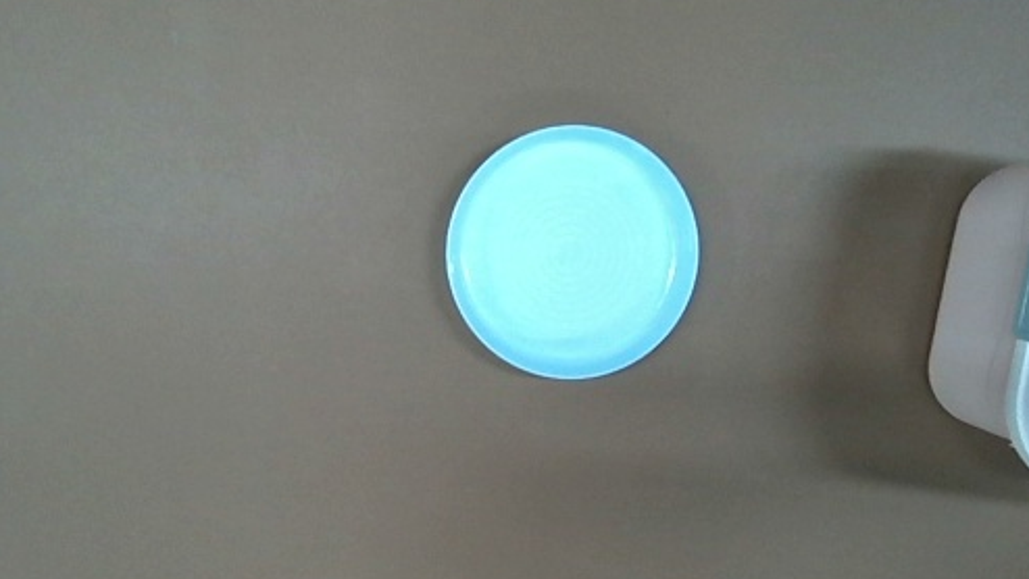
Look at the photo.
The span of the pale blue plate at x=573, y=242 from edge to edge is 185 millimetres.
